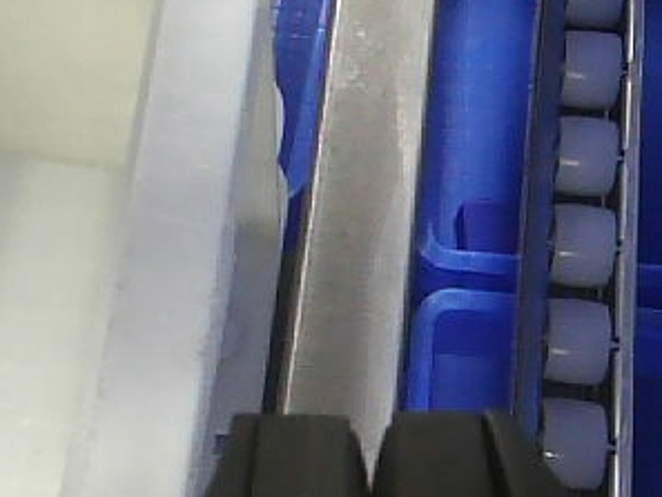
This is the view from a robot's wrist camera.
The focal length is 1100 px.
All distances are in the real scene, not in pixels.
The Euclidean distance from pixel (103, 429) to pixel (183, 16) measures 0.068 meters.
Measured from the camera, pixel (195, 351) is 0.162 meters away.
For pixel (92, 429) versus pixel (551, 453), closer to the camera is pixel (92, 429).
